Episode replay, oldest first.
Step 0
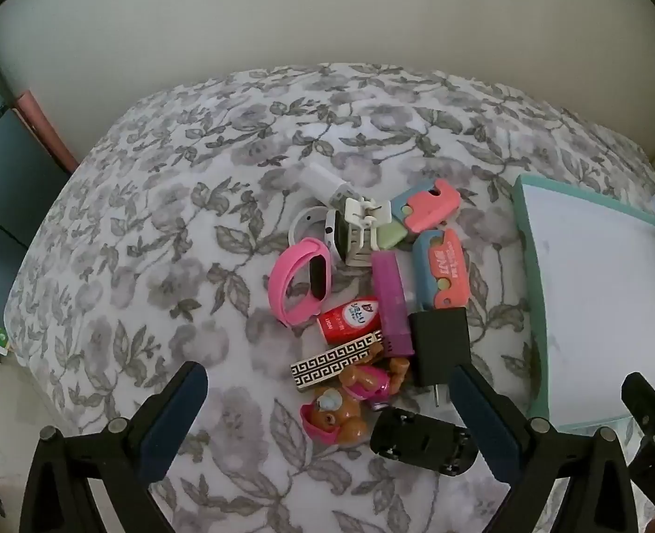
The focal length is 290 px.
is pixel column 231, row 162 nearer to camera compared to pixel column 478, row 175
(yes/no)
No
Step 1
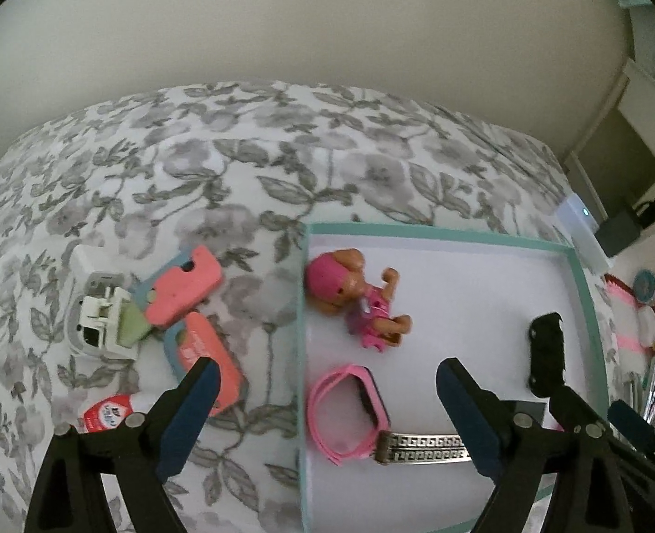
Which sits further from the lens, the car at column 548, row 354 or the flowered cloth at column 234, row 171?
flowered cloth
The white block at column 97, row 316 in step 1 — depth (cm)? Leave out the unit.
15.2
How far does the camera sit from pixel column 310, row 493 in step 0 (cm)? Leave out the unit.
16.0
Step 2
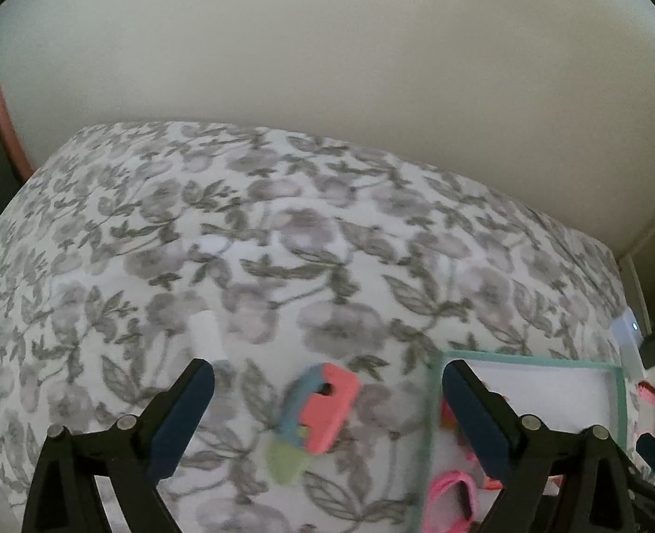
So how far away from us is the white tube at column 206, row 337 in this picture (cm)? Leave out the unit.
23.4
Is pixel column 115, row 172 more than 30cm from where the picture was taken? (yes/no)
Yes
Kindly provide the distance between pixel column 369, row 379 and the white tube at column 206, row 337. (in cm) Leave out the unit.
14.6
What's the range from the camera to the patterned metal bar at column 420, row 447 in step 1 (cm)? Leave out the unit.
14.2
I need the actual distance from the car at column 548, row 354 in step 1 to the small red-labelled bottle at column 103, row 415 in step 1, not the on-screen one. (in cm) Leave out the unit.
35.6
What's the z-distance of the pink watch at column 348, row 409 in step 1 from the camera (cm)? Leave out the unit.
17.7
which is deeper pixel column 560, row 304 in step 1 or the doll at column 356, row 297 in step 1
pixel column 560, row 304 in step 1
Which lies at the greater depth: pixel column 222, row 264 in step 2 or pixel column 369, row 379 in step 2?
pixel column 222, row 264 in step 2
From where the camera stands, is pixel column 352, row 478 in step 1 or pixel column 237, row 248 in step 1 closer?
pixel column 352, row 478 in step 1
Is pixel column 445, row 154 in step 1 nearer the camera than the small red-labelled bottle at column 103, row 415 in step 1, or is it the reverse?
small red-labelled bottle at column 103, row 415 in step 1
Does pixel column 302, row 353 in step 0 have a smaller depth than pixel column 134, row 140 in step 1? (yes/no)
Yes
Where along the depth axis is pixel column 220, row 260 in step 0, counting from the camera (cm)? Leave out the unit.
26.7
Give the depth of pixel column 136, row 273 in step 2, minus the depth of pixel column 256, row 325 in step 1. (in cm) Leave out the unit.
5.8
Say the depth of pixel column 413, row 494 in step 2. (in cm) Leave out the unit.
16.8
